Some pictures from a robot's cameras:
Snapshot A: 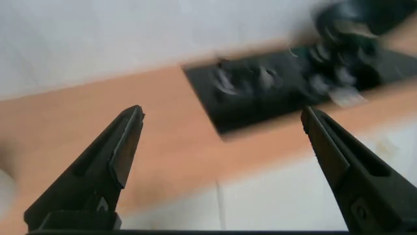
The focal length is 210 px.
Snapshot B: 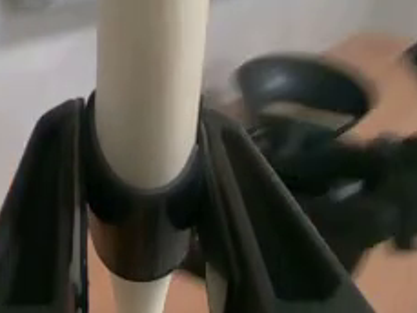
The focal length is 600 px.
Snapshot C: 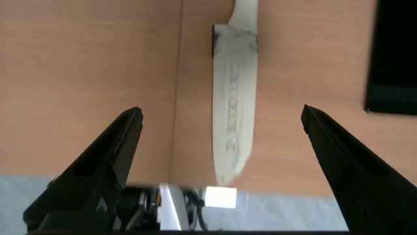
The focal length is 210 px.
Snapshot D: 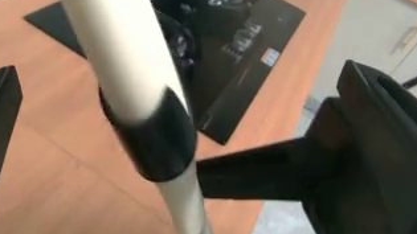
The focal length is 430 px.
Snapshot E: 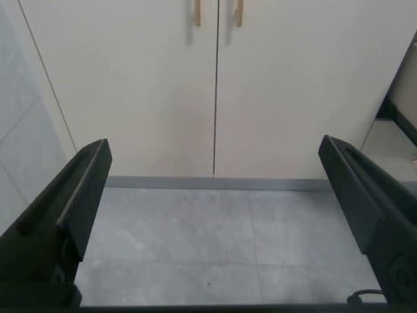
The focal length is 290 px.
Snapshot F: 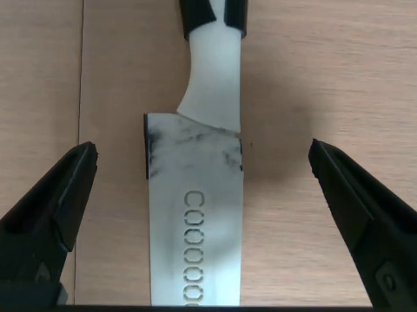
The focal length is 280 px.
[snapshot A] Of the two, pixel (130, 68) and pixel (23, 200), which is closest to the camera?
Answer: pixel (23, 200)
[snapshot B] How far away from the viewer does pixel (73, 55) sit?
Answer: ~88.6cm
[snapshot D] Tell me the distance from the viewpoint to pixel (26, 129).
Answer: ~55.4cm
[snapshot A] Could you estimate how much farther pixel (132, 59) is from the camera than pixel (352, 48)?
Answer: ~23.0cm
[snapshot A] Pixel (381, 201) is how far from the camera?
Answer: ~6.5cm
